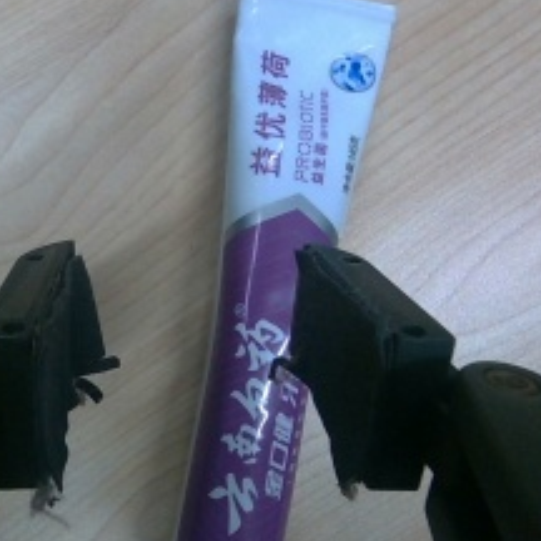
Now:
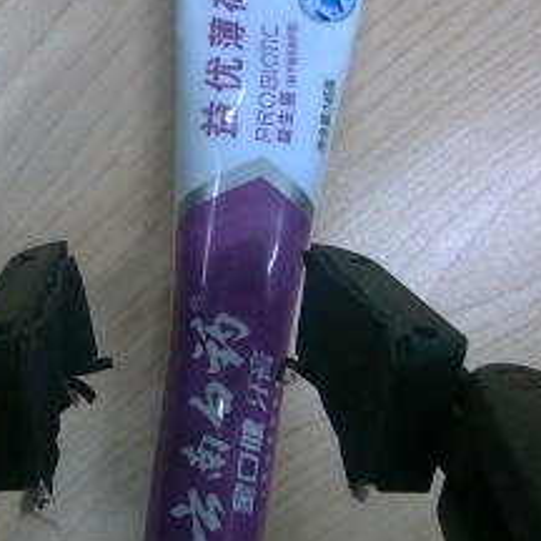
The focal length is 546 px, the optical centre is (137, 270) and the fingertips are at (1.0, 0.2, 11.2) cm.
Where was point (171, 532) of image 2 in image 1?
[207, 515]
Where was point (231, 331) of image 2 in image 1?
[270, 335]
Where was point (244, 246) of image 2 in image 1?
[282, 264]
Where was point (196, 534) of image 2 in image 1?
[231, 514]
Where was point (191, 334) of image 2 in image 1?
[235, 336]
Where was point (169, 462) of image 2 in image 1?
[208, 449]
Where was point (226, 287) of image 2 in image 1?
[266, 298]
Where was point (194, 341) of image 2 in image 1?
[237, 343]
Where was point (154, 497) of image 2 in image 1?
[191, 482]
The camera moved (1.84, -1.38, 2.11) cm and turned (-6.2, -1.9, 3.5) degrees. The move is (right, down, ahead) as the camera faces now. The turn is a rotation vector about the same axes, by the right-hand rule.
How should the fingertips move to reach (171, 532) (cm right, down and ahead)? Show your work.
Match in image 1: (207, 515)
Lens distortion: small
With the camera's turn undone = (207, 515) rotated by (6.2, 1.9, -3.5) degrees = (235, 443)
Shift in y = 443 - 532 = -89 px
Pixels from centre = 443 - 270 = 173 px
Depth = (focal length * move down - pixels from centre * move ahead) / shift = (546 * (-1.38) - 173 * 2.11) / (-89) = (-753.48 - 365.03) / (-89) = -1118.51 / (-89) = 12.6 cm
Right of the camera = (x - centre x) * depth / focal length = (171 - 137) * 12.6 / 546 = 0.8 cm
Down from the camera = (y - centre y) * depth / focal length = (532 - 270) * 12.6 / 546 = 6.0 cm
From the fingertips = (right, down, depth) - fingertips = (0.8, 6.0, 12.6) - (1.0, 0.2, 11.2) = (-0.2, 5.8, 1.4) cm
Is that point where the fingertips would close? no
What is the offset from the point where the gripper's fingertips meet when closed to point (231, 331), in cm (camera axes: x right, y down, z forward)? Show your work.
Match in image 1: (270, 335)
Lens distortion: small
With the camera's turn undone = (270, 335) rotated by (6.2, 1.9, -3.5) degrees = (290, 267)
Shift in y = 267 - 331 = -64 px
Pixels from centre = 267 - 270 = -3 px
Depth = (focal length * move down - pixels from centre * move ahead) / shift = (546 * (-1.38) - (-3) * 2.11) / (-64) = (-753.48 - (-6.33)) / (-64) = -747.15 / (-64) = 11.7 cm
Right of the camera = (x - centre x) * depth / focal length = (231 - 137) * 11.7 / 546 = 2.0 cm
Down from the camera = (y - centre y) * depth / focal length = (331 - 270) * 11.7 / 546 = 1.3 cm
From the fingertips = (right, down, depth) - fingertips = (2.0, 1.3, 11.7) - (1.0, 0.2, 11.2) = (1.0, 1.1, 0.5) cm
Is that point where the fingertips would close? maybe
